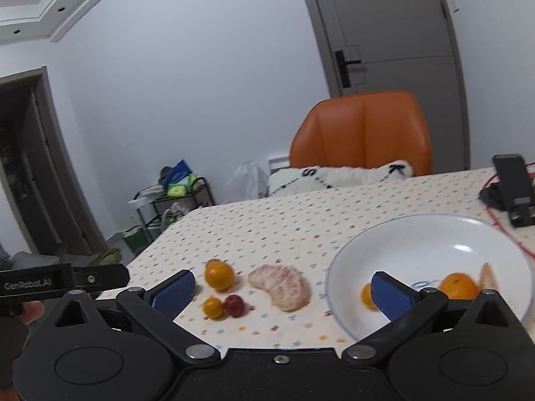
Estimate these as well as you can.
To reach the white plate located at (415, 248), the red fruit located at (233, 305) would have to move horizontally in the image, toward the right.
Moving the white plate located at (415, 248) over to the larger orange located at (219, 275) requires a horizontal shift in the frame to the left.
